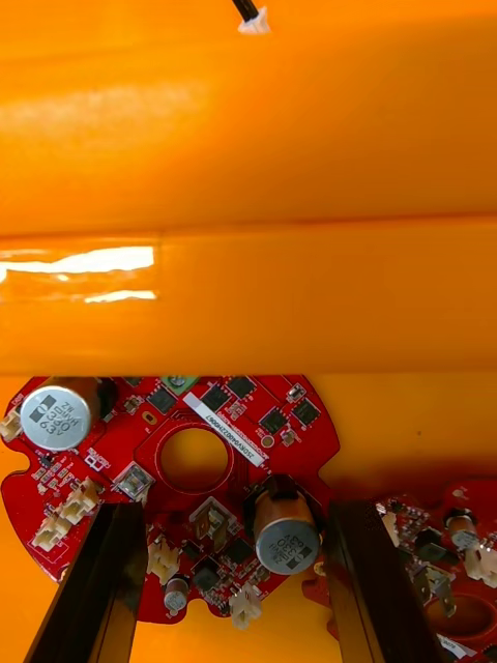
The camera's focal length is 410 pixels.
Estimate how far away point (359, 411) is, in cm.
11.0
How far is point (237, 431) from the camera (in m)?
0.11
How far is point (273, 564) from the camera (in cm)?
9.8
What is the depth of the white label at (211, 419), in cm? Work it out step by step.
Actual span: about 2.8 cm
Edges: (185, 395), (260, 463)
Span in the image = sqrt((260 - 185)^2 + (463 - 395)^2) = 101 px
Depth = focal length * actual span / span in the image = 410 * 2.8 / 101 = 11.4 cm
